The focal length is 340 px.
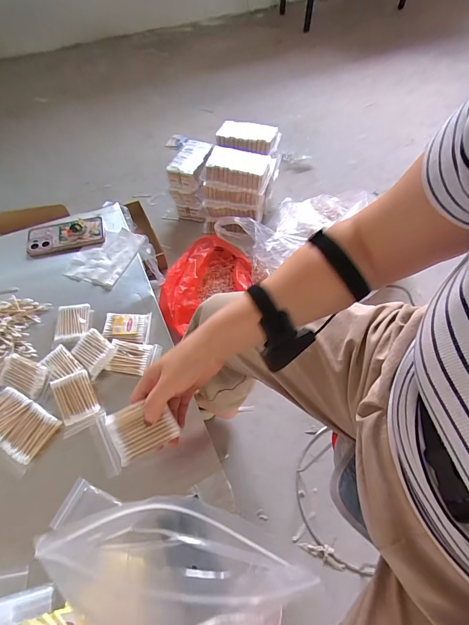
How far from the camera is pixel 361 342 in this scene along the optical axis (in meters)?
0.47

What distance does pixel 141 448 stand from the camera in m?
0.39

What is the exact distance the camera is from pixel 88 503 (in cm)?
47.1

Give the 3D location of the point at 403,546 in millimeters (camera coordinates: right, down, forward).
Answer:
(181, 250, 367)

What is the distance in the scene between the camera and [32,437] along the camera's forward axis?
0.51m

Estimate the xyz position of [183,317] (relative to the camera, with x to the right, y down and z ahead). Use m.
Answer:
(-0.161, 0.015, 1.077)

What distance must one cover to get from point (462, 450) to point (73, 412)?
505mm

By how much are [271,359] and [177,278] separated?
772 mm

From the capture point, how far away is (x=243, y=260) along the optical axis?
45.09 inches

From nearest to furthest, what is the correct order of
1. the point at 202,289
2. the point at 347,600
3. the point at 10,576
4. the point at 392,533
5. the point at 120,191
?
the point at 392,533 < the point at 10,576 < the point at 347,600 < the point at 202,289 < the point at 120,191

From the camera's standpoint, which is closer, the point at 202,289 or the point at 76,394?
the point at 76,394

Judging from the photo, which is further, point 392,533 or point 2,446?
point 2,446

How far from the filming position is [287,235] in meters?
1.10

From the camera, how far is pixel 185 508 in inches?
9.49

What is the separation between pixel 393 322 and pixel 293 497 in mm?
603

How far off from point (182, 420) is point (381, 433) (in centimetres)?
24.5

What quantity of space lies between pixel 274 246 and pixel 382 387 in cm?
71.7

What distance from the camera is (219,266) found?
47.00 inches

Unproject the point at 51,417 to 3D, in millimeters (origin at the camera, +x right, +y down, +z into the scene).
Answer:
(-280, 161, 527)

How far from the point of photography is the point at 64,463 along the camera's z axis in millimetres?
508

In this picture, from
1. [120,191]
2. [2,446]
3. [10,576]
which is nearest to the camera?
[10,576]

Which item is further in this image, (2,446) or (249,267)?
(249,267)

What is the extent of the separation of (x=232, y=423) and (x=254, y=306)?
0.65 m
